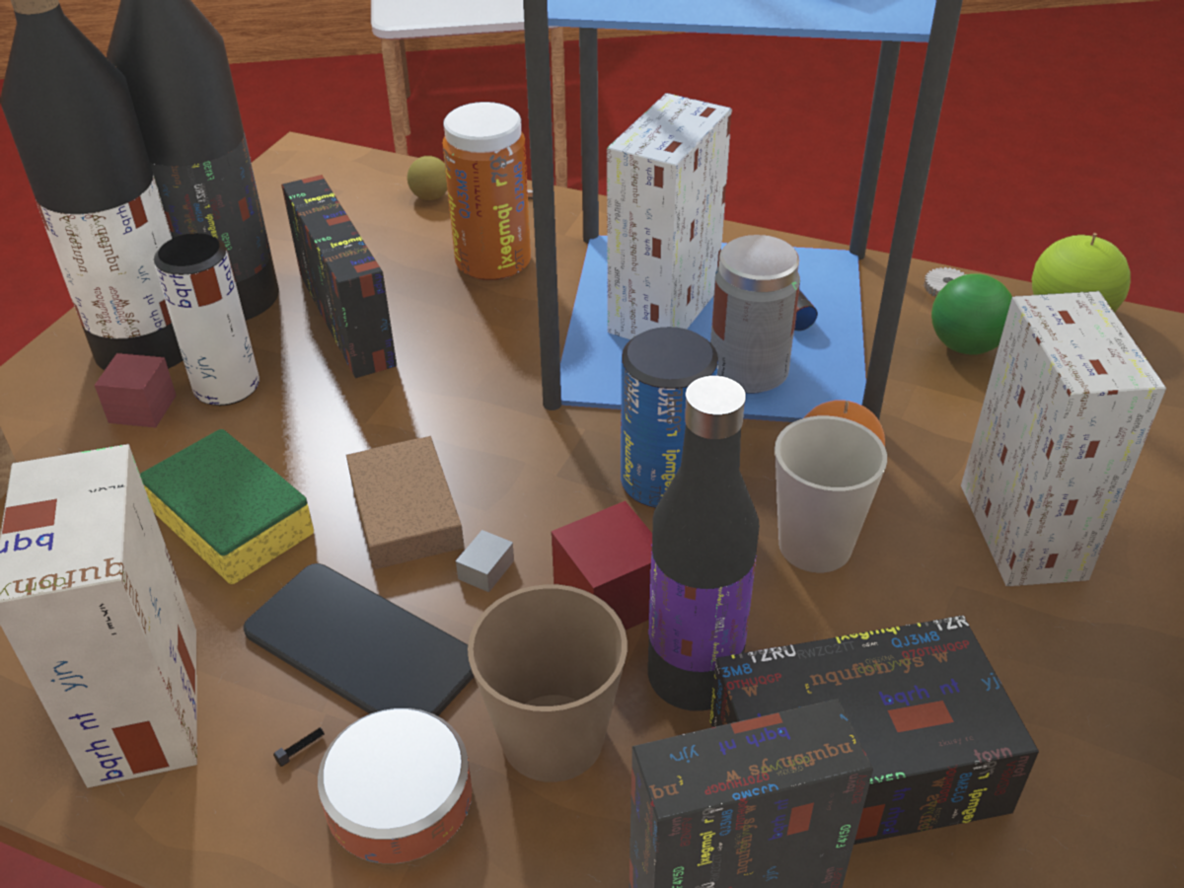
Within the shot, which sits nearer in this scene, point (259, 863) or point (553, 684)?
point (259, 863)

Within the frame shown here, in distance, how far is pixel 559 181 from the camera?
2.953 metres

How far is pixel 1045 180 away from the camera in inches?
118.92

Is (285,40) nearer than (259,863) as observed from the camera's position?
No

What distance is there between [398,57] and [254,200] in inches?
87.61

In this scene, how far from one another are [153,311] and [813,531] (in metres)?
0.554

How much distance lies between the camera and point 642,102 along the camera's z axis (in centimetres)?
335.7

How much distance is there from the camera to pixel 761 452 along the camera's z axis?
0.923 m

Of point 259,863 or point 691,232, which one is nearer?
point 259,863

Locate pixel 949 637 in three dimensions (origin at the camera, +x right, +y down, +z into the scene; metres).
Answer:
(0.210, 0.114, 0.707)

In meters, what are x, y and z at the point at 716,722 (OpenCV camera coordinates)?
(0.075, 0.167, 0.722)

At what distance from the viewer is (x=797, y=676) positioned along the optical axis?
2.256 ft

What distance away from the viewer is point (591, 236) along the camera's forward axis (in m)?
1.135

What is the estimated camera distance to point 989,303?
37.89 inches

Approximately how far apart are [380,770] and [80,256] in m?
0.490

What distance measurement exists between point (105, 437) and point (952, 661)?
65.4 cm

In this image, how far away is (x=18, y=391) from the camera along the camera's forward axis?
98.7cm
